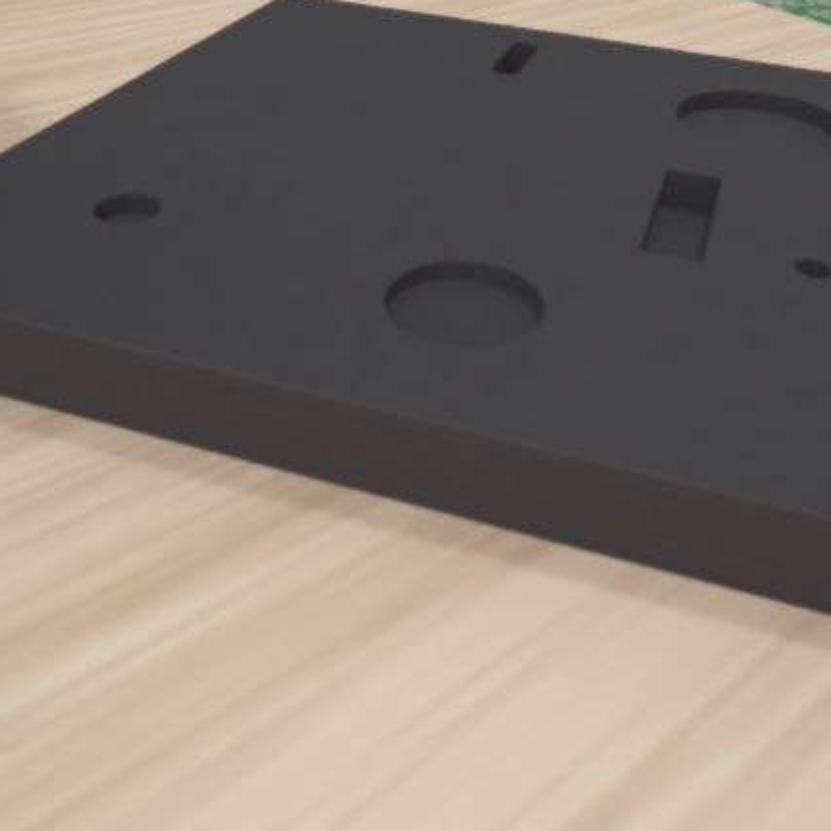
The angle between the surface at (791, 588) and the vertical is 0°.
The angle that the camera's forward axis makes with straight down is 51°.
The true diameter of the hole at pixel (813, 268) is 0.8 centimetres.
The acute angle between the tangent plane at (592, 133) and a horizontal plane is 0°.
